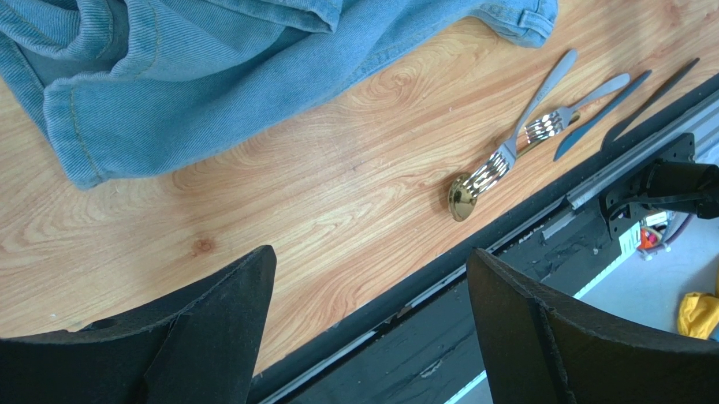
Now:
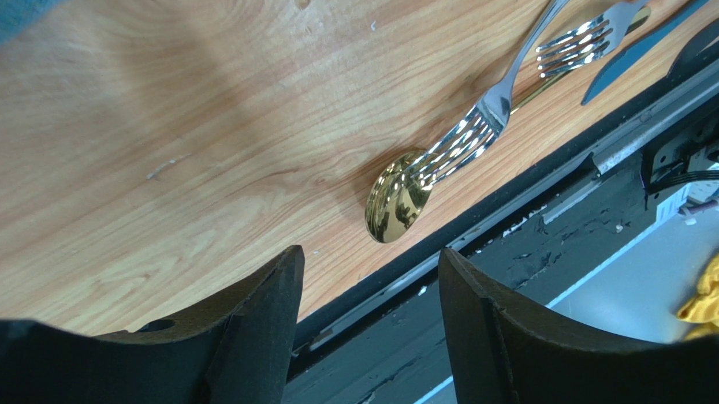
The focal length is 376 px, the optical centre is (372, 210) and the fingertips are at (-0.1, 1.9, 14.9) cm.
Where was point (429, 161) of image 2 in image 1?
[478, 176]
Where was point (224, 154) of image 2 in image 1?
[383, 161]
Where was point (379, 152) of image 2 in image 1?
[450, 172]
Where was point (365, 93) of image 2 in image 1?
[445, 140]
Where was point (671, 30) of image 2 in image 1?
[594, 125]
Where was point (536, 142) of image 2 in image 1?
[531, 180]
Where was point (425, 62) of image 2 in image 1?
[472, 128]
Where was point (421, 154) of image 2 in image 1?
[472, 174]
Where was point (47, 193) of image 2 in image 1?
[312, 169]
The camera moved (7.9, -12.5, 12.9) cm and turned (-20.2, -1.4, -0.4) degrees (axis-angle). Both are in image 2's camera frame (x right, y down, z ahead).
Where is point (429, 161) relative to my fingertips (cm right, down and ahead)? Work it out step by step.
Match in image 1: (478, 176)
Lens distortion: small
Without the rotation = (478, 176) rotated by (20.2, 1.4, 0.4) degrees = (500, 32)
Shift in y = 32 - 161 = -129 px
Pixels from centre = 32 - 210 = -178 px
Depth = (focal length * move down - pixels from centre * move ahead) / shift = (376 * (-12.5) - (-178) * 12.9) / (-129) = (-4700 - (-2296.2)) / (-129) = -2403.8 / (-129) = 18.6 cm
Right of the camera = (x - centre x) * depth / focal length = (429 - 372) * 18.6 / 376 = 2.8 cm
Down from the camera = (y - centre y) * depth / focal length = (161 - 210) * 18.6 / 376 = -2.4 cm
Offset = (right, down, depth) - fingertips = (2.8, -2.4, 18.6) - (-0.1, 1.9, 14.9) = (2.9, -4.3, 3.7) cm
Between the fingers? no
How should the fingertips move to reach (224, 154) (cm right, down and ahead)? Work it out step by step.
Match in image 1: (383, 161)
Lens distortion: small
Without the rotation = (383, 161) rotated by (20.2, 1.4, 0.4) degrees = (395, 13)
Shift in x = 395 - 224 = 171 px
Pixels from centre = 395 - 372 = 23 px
Depth = (focal length * move right - pixels from centre * move ahead) / shift = (376 * 7.9 - 23 * 12.9) / 171 = (2970.4 - 296.7) / 171 = 2673.7 / 171 = 15.6 cm
Right of the camera = (x - centre x) * depth / focal length = (224 - 372) * 15.6 / 376 = -6.1 cm
Down from the camera = (y - centre y) * depth / focal length = (154 - 210) * 15.6 / 376 = -2.3 cm
Offset = (right, down, depth) - fingertips = (-6.1, -2.3, 15.6) - (-0.1, 1.9, 14.9) = (-6.0, -4.2, 0.7) cm
Between the fingers? no
